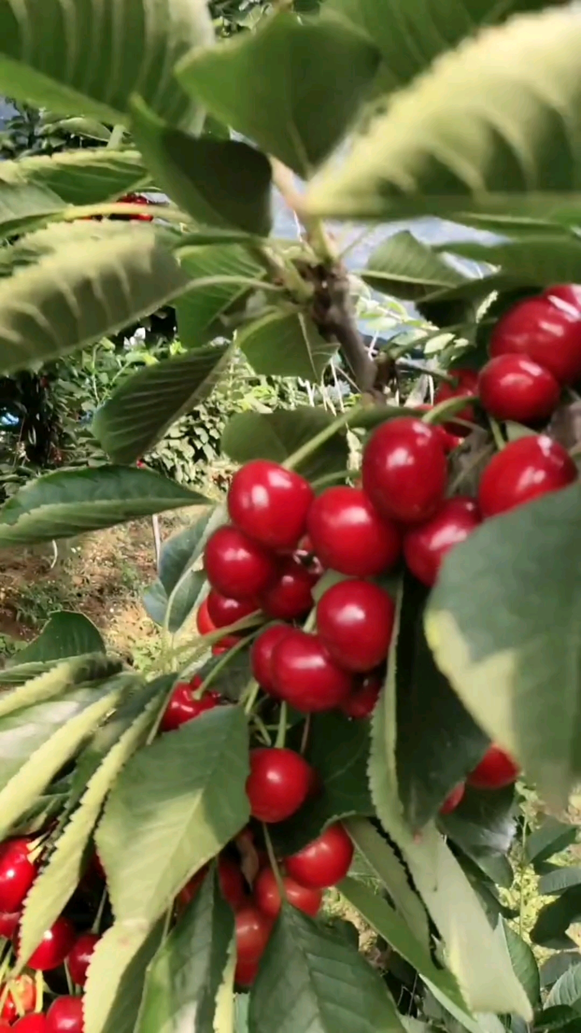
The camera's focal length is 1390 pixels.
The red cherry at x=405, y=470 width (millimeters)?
approximately 19 millimetres

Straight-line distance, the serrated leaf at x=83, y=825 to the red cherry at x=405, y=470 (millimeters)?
approximately 124 millimetres

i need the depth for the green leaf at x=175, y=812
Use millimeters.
approximately 342 millimetres

